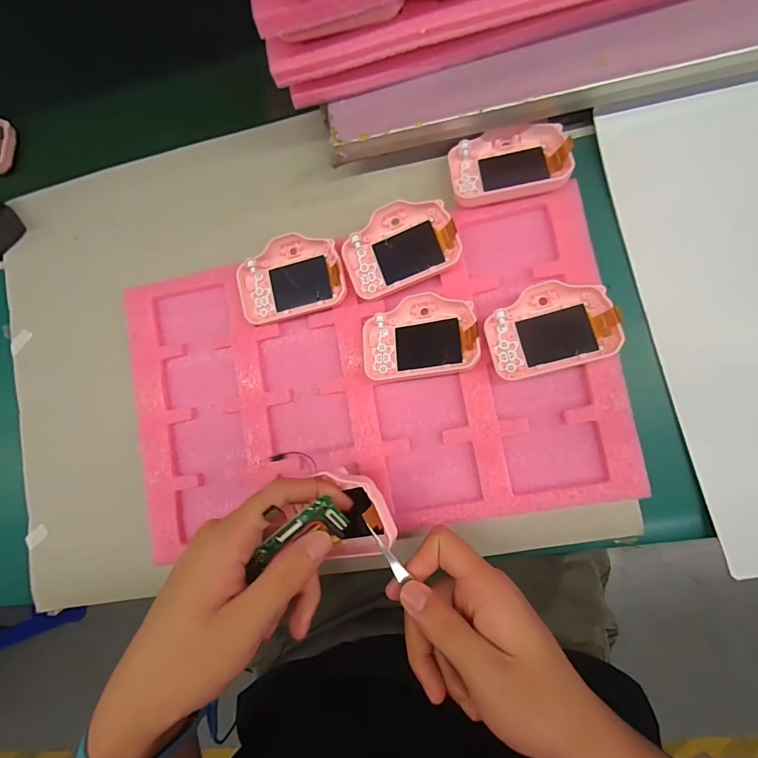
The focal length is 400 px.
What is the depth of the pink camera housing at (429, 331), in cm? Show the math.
Edges: (362, 337), (479, 337)
Actual span ≈ 8.6 cm
Span in the image = 479 - 362 = 117 px
Distance = focal length × actual span / span in the image = 400 × 8.6 / 117 = 29.4 cm
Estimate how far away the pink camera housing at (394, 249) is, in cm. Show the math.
Edges: (345, 267), (453, 221)
Actual span ≈ 8.9 cm
Span in the image = √((453 - 345)² + (267 - 221)²) = 117 px
Distance = focal length × actual span / span in the image = 400 × 8.9 / 117 = 30.4 cm
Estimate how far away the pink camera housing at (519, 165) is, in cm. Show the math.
Edges: (450, 174), (573, 152)
Actual span ≈ 9.3 cm
Span in the image = √((573 - 450)² + (174 - 152)²) = 125 px
Distance = focal length × actual span / span in the image = 400 × 9.3 / 125 = 29.8 cm
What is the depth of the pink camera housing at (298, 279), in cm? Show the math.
Edges: (238, 288), (341, 263)
Actual span ≈ 8.3 cm
Span in the image = √((341 - 238)² + (288 - 263)²) = 106 px
Distance = focal length × actual span / span in the image = 400 × 8.3 / 106 = 31.3 cm
